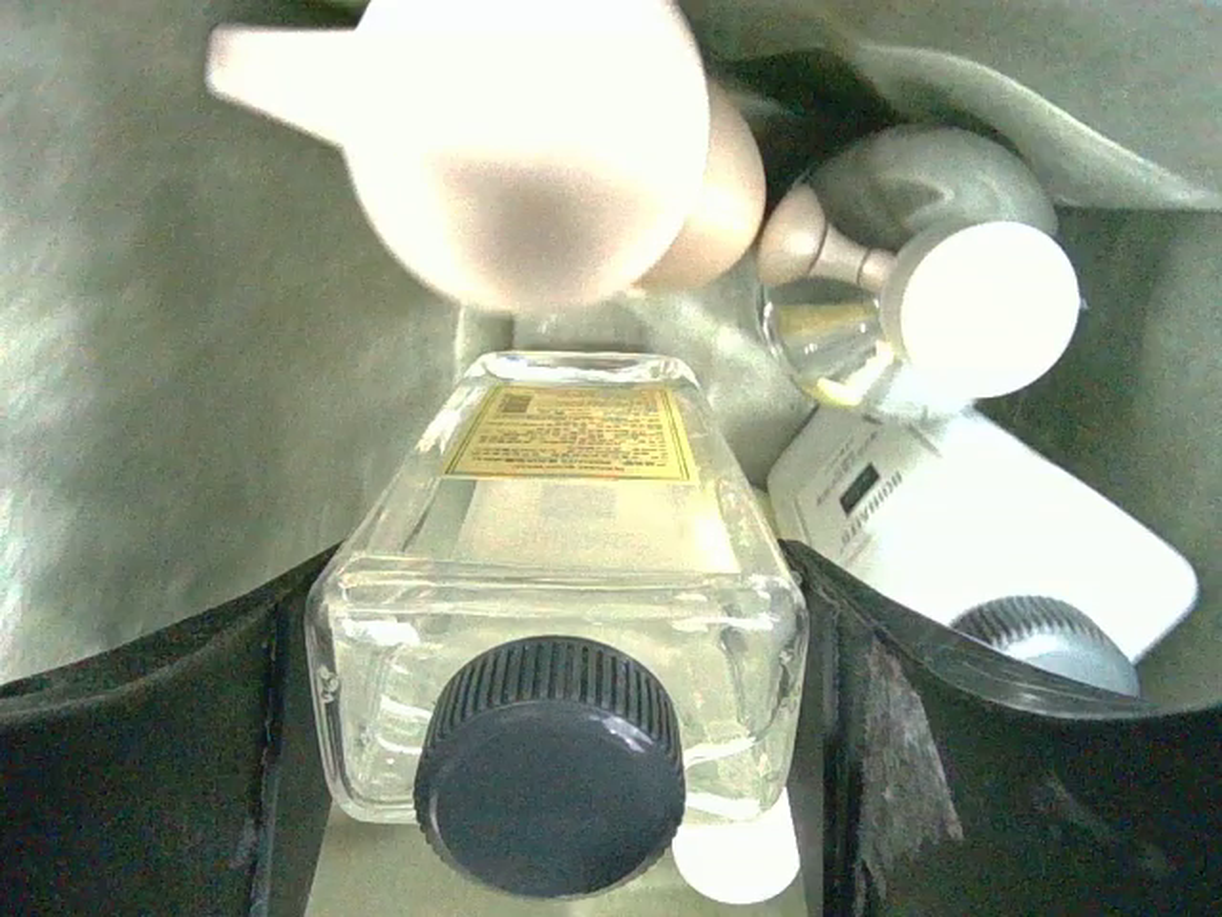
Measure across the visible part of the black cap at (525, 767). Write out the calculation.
Physical size ≈ 3.1 cm
Edges: (419, 767), (682, 767)
Apparent size = 682 - 419 = 263 px
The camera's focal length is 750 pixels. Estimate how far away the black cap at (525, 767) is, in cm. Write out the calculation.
Depth = focal length * physical size / apparent size = 750 * 3.1 / 263 = 8.8 cm
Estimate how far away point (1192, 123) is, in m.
0.127
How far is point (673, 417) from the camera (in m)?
0.172
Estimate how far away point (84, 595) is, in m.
0.105
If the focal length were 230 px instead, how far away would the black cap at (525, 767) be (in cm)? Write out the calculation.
Depth = focal length * physical size / apparent size = 230 * 3.1 / 263 = 2.7 cm
